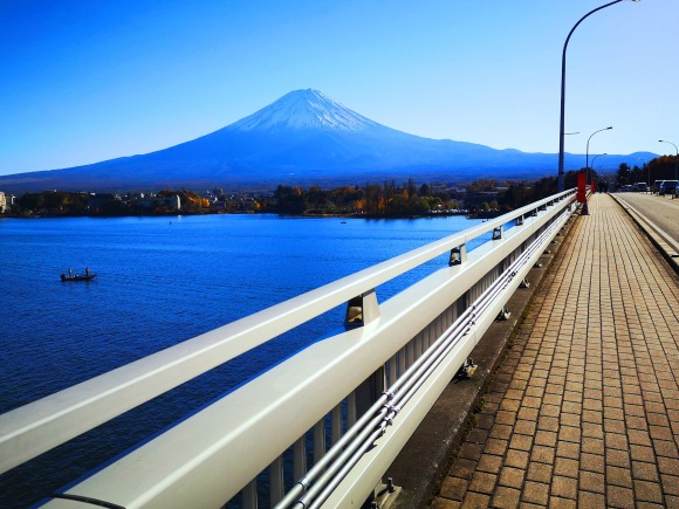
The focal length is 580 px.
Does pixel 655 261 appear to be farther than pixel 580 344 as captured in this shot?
Yes

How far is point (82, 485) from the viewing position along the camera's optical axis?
123 cm

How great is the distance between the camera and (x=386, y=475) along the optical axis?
2.86 metres

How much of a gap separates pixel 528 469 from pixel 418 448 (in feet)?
2.04

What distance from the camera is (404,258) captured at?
321 centimetres

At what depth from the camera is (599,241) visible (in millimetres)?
14551

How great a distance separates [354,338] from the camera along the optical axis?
2496 mm

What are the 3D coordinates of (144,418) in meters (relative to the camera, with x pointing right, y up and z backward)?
(-10.03, -8.44, -30.06)

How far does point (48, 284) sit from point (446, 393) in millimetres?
84874

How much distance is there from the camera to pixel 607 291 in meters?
8.17

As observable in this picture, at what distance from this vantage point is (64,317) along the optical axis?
2299 inches

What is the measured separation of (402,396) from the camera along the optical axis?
3.14m

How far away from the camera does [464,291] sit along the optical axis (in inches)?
175

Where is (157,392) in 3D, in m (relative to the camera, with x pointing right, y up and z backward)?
(-0.41, -0.31, -1.31)

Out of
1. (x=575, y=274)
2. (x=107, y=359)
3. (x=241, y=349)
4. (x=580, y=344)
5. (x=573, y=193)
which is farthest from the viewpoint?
(x=107, y=359)

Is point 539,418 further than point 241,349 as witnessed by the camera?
Yes

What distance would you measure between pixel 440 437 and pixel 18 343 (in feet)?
174

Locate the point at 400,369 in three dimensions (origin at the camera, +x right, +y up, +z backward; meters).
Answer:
(0.37, -0.68, -3.45)

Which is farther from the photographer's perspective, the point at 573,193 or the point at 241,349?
the point at 573,193

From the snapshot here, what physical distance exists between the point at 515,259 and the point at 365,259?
6701 centimetres

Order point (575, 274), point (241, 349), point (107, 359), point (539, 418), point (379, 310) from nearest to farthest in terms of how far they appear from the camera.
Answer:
1. point (241, 349)
2. point (379, 310)
3. point (539, 418)
4. point (575, 274)
5. point (107, 359)

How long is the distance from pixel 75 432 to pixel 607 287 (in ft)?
28.4

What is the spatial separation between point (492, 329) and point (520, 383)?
44.8 inches
